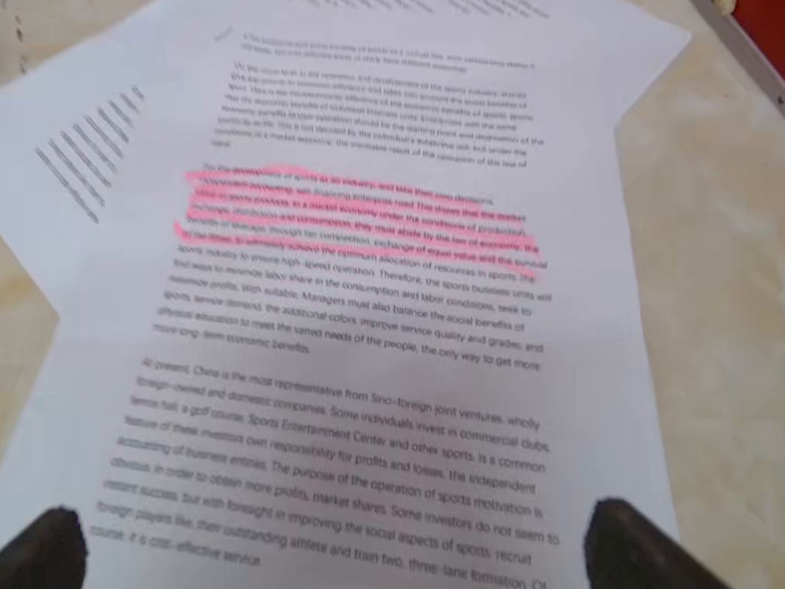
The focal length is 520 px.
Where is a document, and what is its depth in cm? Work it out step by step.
Location: (335, 421)
Edges: (43, 368), (647, 368)
Apparent span = 647 − 43 = 604 px
True span ≈ 22.5 cm
Depth = focal length × true span / apparent span = 520 × 22.5 / 604 = 19.4 cm
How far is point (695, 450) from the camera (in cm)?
18.0
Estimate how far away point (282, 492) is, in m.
0.175
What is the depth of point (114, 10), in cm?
29.4
